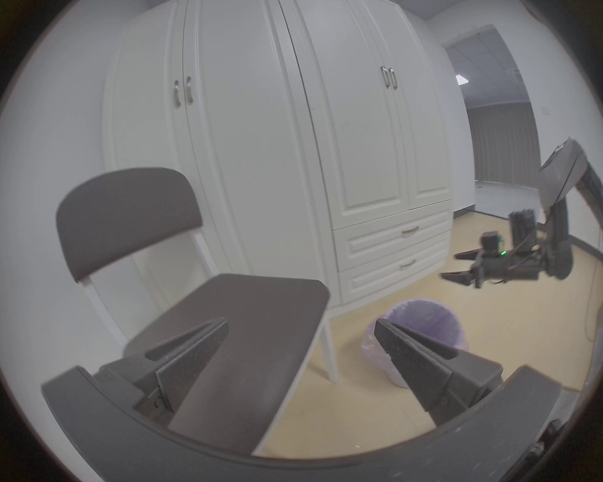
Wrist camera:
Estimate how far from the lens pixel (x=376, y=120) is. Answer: around 19.9 inches
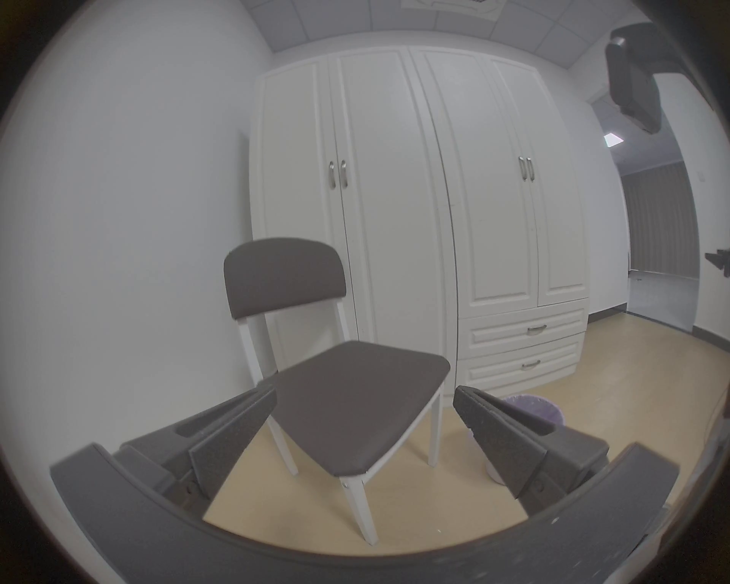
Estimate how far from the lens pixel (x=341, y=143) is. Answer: around 25.8 inches
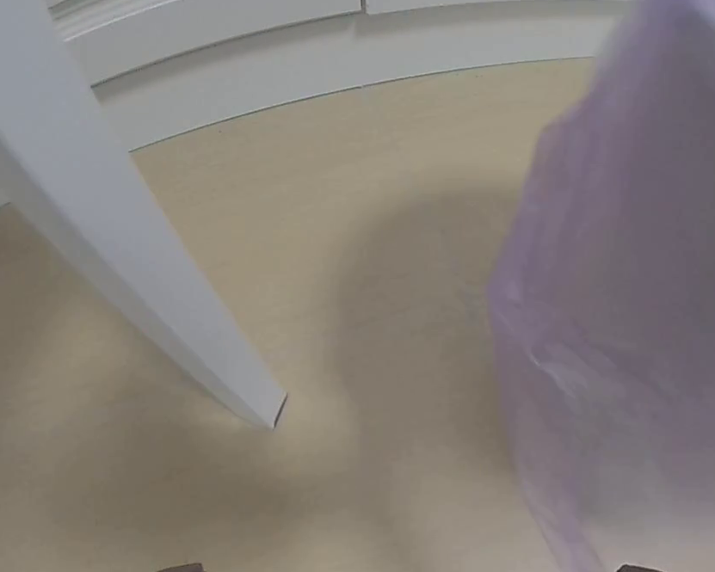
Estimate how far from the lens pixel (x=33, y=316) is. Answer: around 13.0 inches
